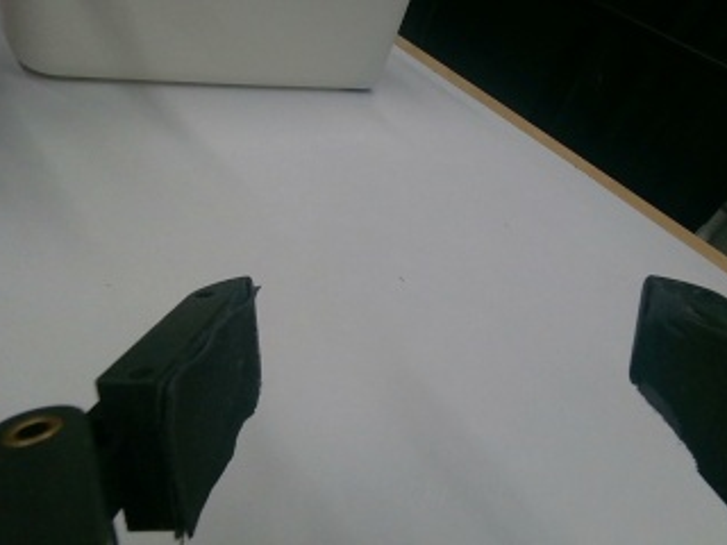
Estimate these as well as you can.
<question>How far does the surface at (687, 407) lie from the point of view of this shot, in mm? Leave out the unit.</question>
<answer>78</answer>
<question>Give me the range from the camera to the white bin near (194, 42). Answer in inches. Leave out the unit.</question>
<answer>12.9</answer>
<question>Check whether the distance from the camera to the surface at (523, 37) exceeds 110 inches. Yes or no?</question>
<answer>No.</answer>
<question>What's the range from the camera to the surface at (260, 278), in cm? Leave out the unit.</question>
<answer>23.1</answer>
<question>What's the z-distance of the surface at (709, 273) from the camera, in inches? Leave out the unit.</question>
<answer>14.9</answer>
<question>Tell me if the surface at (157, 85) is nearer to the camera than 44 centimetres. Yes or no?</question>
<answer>Yes.</answer>
